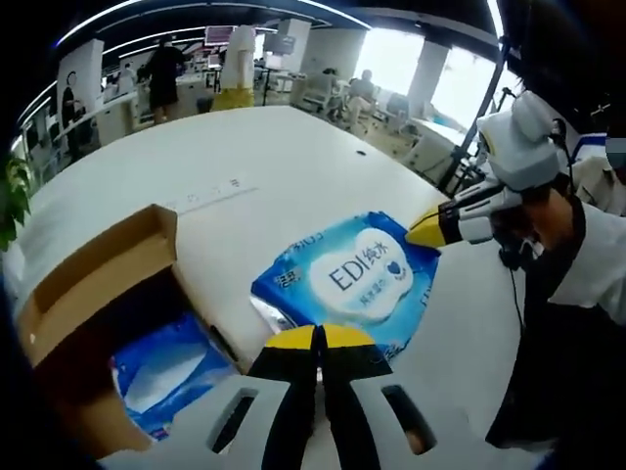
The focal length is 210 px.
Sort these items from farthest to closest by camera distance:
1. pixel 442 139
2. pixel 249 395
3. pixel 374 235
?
pixel 442 139 > pixel 374 235 > pixel 249 395

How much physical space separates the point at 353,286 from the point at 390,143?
3.608 meters

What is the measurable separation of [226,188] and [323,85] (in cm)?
337.1

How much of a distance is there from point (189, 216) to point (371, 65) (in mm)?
5412

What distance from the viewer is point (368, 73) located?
2.778 m

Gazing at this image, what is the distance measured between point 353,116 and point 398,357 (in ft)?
12.033

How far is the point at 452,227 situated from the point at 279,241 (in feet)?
0.702

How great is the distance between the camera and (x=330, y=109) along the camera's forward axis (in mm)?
3082

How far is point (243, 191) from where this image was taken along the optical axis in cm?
34.0

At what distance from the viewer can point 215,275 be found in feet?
0.731

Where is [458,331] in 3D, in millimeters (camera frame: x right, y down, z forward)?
(199, 141, 226)

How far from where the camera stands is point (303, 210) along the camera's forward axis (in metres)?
0.337

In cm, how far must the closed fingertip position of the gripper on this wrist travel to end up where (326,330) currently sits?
2.4

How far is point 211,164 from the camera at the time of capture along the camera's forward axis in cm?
38.6

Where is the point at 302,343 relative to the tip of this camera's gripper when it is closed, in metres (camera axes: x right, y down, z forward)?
(-0.006, 0.002, -0.034)

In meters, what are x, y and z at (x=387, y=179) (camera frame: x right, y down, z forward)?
(0.168, -0.135, 0.485)

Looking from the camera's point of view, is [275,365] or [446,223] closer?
[275,365]

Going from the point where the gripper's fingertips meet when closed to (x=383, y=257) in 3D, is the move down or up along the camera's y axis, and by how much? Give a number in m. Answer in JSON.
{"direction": "up", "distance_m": 0.029}

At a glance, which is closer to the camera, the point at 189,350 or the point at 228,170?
the point at 189,350

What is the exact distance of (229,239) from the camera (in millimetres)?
264

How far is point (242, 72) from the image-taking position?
138.0 cm

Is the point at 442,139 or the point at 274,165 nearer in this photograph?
the point at 274,165

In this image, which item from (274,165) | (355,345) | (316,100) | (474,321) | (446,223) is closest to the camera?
(355,345)

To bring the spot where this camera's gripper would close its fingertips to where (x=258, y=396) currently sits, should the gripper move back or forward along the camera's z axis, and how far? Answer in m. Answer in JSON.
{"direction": "back", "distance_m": 0.074}

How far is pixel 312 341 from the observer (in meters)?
0.094

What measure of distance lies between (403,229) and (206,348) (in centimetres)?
22.5

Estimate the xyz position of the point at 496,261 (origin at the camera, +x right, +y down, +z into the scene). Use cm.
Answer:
(42.4, 6.7, 36.1)
